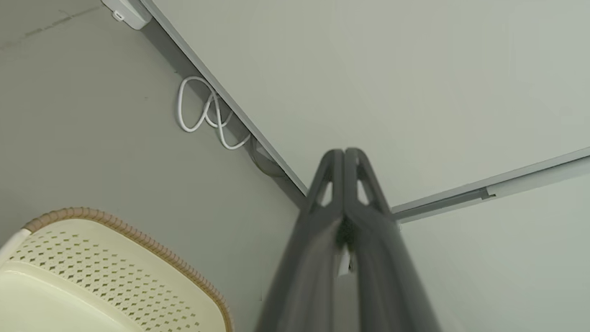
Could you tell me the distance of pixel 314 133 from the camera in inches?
31.56

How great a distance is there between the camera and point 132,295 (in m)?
0.502

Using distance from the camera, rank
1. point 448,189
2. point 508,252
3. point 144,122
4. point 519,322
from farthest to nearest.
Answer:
point 519,322 > point 508,252 > point 448,189 > point 144,122

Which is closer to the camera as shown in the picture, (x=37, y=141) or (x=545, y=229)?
(x=37, y=141)

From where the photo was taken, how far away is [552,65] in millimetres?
577

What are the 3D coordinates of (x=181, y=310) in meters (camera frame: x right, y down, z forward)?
(-0.145, 0.189, 0.505)

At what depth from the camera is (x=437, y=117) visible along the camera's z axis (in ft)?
2.314

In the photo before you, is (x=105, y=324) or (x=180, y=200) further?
(x=180, y=200)

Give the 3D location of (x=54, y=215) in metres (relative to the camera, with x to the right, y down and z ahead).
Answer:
(-0.221, 0.045, 0.365)

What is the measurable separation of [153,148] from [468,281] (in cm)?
95.3

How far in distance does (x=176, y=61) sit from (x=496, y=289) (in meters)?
1.100

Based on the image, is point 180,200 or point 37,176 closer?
point 37,176

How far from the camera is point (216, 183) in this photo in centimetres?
78.1

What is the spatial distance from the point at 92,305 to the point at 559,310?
126.4 centimetres

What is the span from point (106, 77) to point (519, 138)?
81.3cm

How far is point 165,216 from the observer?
0.655 m

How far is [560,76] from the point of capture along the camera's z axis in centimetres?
58.7

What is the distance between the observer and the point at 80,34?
0.626 metres

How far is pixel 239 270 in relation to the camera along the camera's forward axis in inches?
29.77

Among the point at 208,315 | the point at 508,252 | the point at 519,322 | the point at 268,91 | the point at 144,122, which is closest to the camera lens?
the point at 208,315

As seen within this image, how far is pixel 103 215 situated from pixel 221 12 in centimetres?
42.8

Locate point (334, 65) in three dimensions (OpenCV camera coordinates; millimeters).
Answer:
(78, -198, 680)

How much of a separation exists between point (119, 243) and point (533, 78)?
71.8 centimetres
